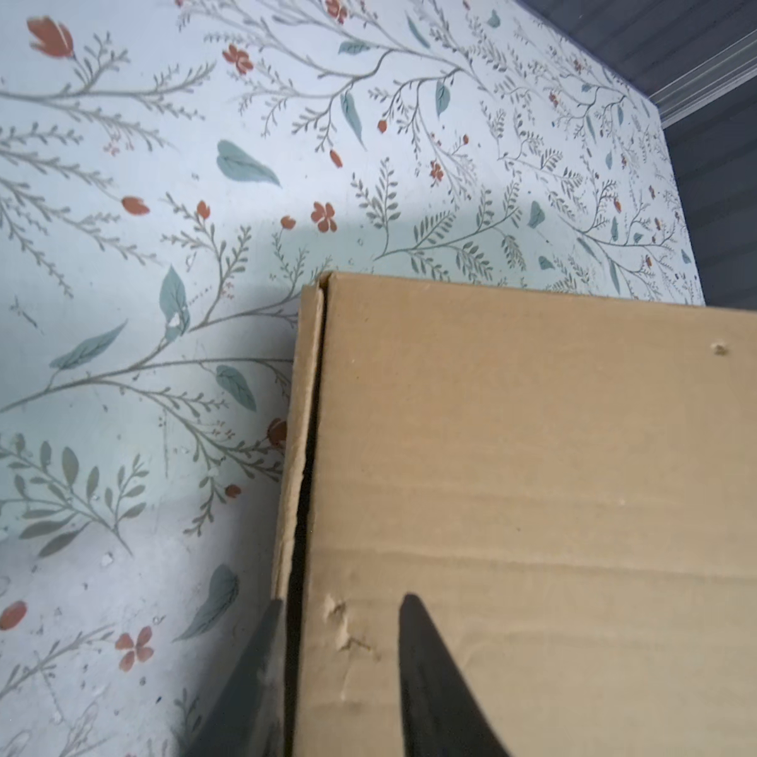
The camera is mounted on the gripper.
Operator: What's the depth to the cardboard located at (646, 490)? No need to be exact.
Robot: 158 millimeters
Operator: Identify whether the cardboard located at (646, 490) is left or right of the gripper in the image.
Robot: right
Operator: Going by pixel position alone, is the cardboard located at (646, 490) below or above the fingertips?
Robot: above
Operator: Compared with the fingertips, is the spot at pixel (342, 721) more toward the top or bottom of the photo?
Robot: bottom
